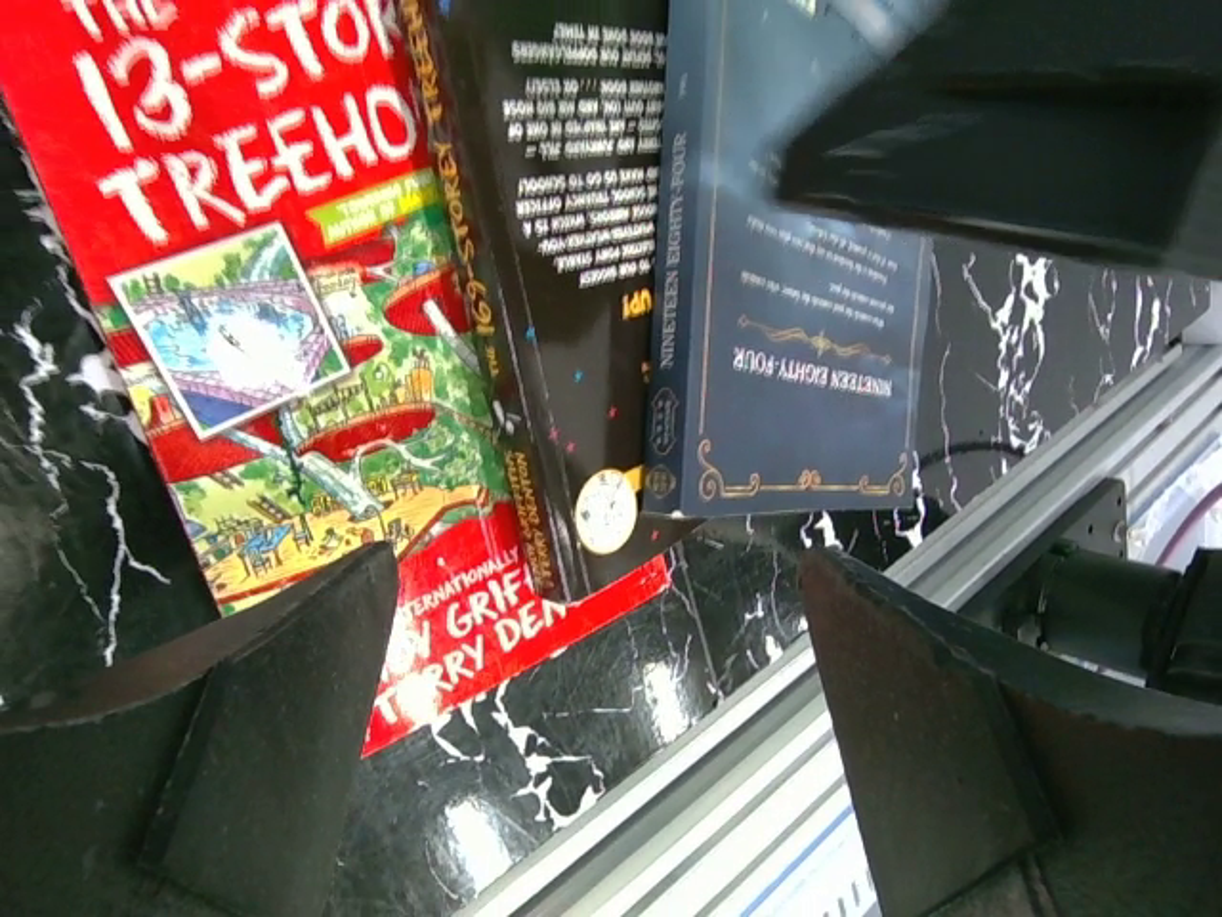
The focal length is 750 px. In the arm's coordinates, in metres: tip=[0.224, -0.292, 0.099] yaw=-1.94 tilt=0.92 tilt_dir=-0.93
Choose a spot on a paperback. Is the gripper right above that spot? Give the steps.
Paperback: at (541, 94)
Spot straight below the gripper: (460, 508)
Gap right in the picture ≈ 0.015 m
Gap up in the picture ≈ 0.106 m
Picture right, in the arm's axes = (cos(yaw), sin(yaw)) = (cos(-1.94), sin(-1.94)) = (-0.361, -0.933)
Picture up, in the arm's axes = (-sin(yaw), cos(yaw)) = (0.933, -0.361)
Move = gap right × picture right + gap up × picture up = 0.015 × (-0.361, -0.933) + 0.106 × (0.933, -0.361) = (0.093, -0.052) m
Goal = tip + move = (0.224, -0.292) + (0.093, -0.052) = (0.317, -0.344) m
Distance to move = √(0.093² + (-0.052)²) = 0.107 m
Lined up (within 0.02 m)? 0.107 ≥ 0.02, so no
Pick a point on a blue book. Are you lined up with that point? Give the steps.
Blue book: at (791, 310)
Spot straight below the gripper: (460, 508)
Gap right in the picture ≈ 0.106 m
Gap up in the picture ≈ 0.059 m
Picture right, in the arm's axes = (cos(yaw), sin(yaw)) = (cos(-1.94), sin(-1.94)) = (-0.361, -0.933)
Picture up, in the arm's axes = (-sin(yaw), cos(yaw)) = (0.933, -0.361)
Move = gap right × picture right + gap up × picture up = 0.106 × (-0.361, -0.933) + 0.059 × (0.933, -0.361) = (0.017, -0.120) m
Goal = tip + move = (0.224, -0.292) + (0.017, -0.120) = (0.241, -0.412) m
Distance to move = √(0.017² + (-0.120)²) = 0.121 m
Lined up (within 0.02 m)? 0.121 ≥ 0.02, so no
